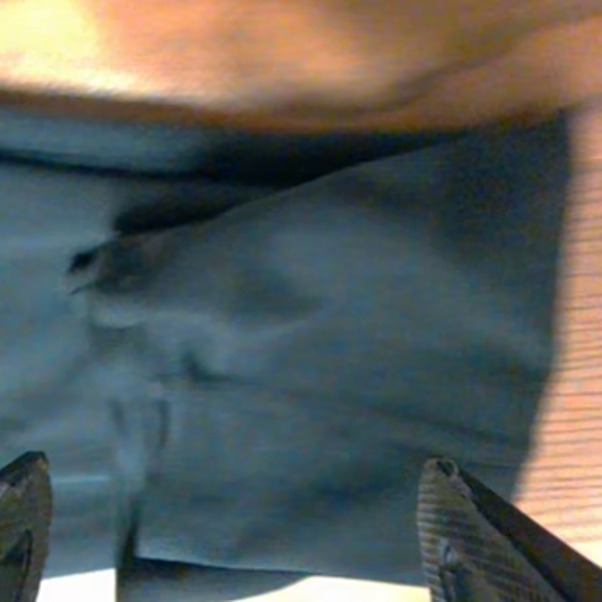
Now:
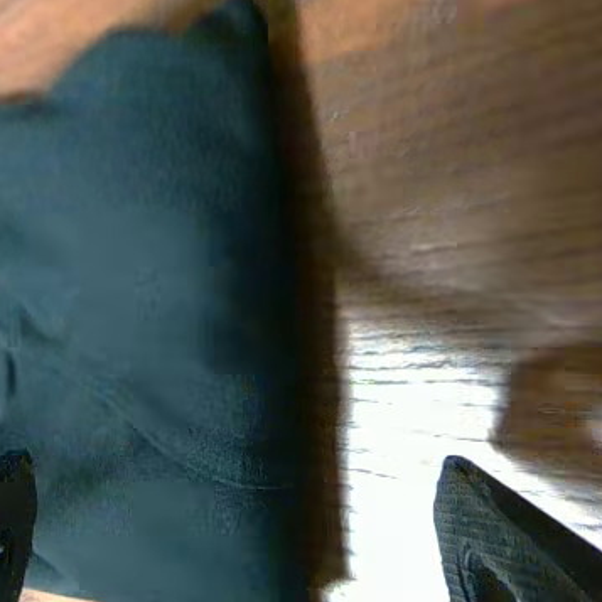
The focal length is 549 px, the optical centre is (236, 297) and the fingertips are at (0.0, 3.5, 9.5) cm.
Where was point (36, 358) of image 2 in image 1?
[206, 399]
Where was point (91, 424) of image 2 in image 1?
[310, 451]
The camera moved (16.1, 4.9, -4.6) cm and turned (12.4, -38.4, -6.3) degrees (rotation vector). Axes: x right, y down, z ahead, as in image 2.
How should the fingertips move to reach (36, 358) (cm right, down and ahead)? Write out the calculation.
Same point in image 1: (206, 399)
Lens distortion: small
With the camera's turn undone = (206, 399) rotated by (-12.4, 38.4, 6.3) degrees = (615, 593)
Disparity in x = 615 - 36 = 579 px
Pixels from centre = 615 - 236 = 379 px
Depth = (focal length * move right - pixels from centre * move ahead) / disparity = (549 * 16.1 - 379 * (-4.6)) / 579 = (8838.9 - (-1743.4)) / 579 = 10582.3 / 579 = 18.3 cm
Right of the camera = (x - centre x) * depth / focal length = (36 - 236) * 18.3 / 549 = -6.7 cm
Down from the camera = (y - centre y) * depth / focal length = (358 - 297) * 18.3 / 549 = 2.0 cm
From the fingertips = (right, down, depth) - fingertips = (-6.7, 2.0, 18.3) - (0.0, 3.5, 9.5) = (-6.7, -1.5, 8.8) cm
Would the fingertips close on that exact spot? no
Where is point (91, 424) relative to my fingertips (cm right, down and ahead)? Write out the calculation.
Same point in image 1: (310, 451)
Lens distortion: small
With the camera's turn undone = (310, 451) rotated by (-12.4, 38.4, 6.3) degrees = (810, 741)
Disparity in x = 810 - 91 = 719 px
Pixels from centre = 810 - 236 = 574 px
Depth = (focal length * move right - pixels from centre * move ahead) / disparity = (549 * 16.1 - 574 * (-4.6)) / 719 = (8838.9 - (-2640.4)) / 719 = 11479.3 / 719 = 16.0 cm
Right of the camera = (x - centre x) * depth / focal length = (91 - 236) * 16.0 / 549 = -4.2 cm
Down from the camera = (y - centre y) * depth / focal length = (424 - 297) * 16.0 / 549 = 3.7 cm
From the fingertips = (right, down, depth) - fingertips = (-4.2, 3.7, 16.0) - (0.0, 3.5, 9.5) = (-4.2, 0.2, 6.5) cm
Would the fingertips close on that exact spot? no
